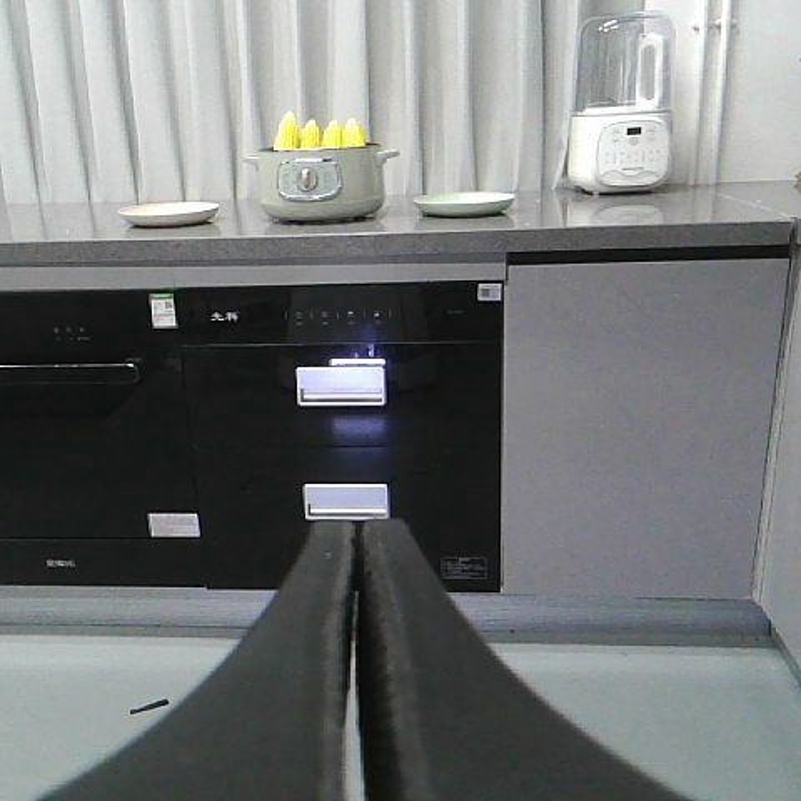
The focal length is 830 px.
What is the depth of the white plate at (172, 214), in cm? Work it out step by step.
True span ≈ 18.0 cm
Edges: (120, 214), (214, 214)
Span in the image = 214 - 120 = 94 px
Depth = focal length * true span / span in the image = 830 * 18.0 / 94 = 158.9 cm
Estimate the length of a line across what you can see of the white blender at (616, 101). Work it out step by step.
True span ≈ 21.4 cm
Edges: (576, 101), (669, 103)
Span in the image = sqrt((669 - 576)^2 + (103 - 101)^2) = 93 px
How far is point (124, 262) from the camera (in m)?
1.470
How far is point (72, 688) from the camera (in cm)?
156.6
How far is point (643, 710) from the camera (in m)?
1.436
